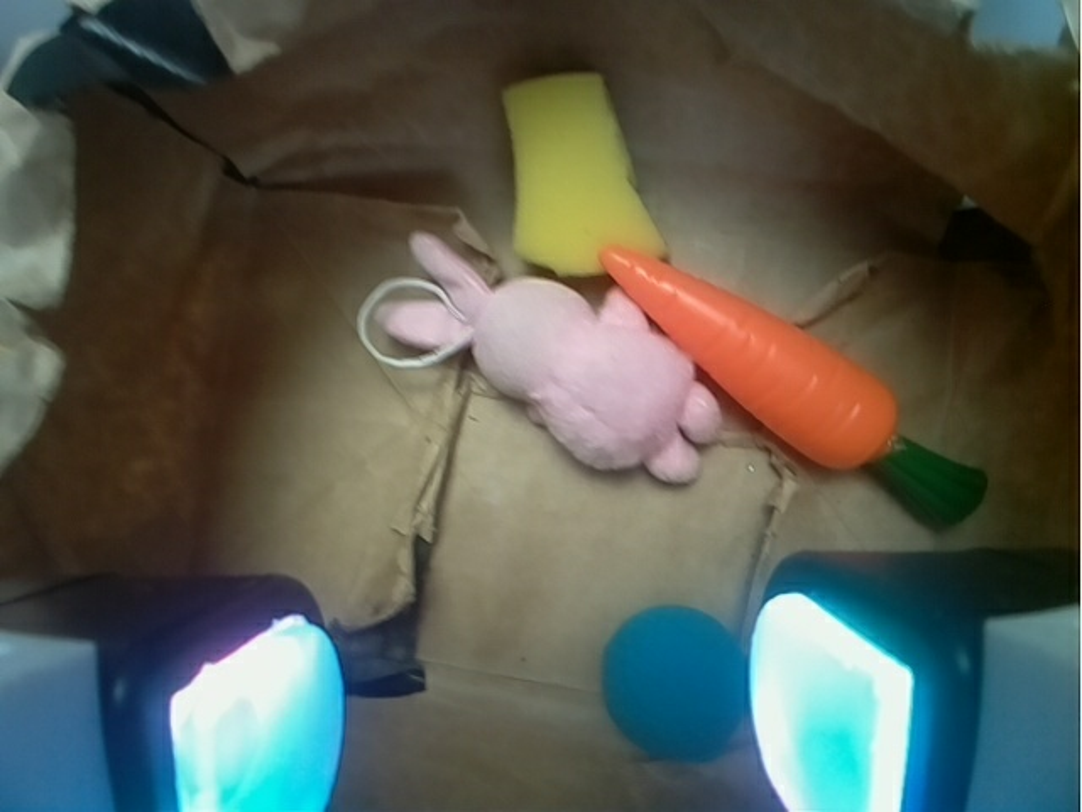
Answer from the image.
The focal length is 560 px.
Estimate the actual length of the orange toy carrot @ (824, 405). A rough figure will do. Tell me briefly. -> Around 13 cm long.
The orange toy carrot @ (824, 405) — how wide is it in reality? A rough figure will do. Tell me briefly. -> About 3 cm across.
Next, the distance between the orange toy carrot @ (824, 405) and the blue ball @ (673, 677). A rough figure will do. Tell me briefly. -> Around 8 cm, point to point.
